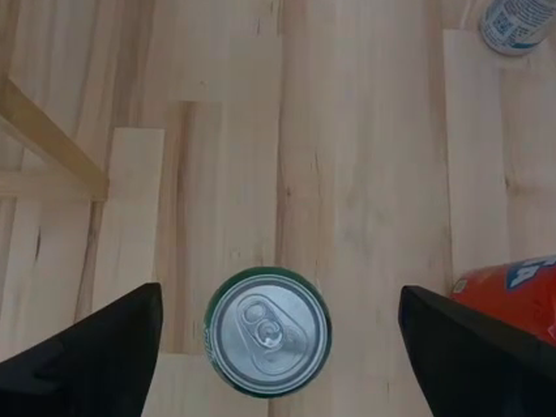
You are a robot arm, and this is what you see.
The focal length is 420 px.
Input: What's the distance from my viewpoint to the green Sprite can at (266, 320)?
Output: 197 mm
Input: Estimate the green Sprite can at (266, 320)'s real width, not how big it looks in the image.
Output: 59 mm
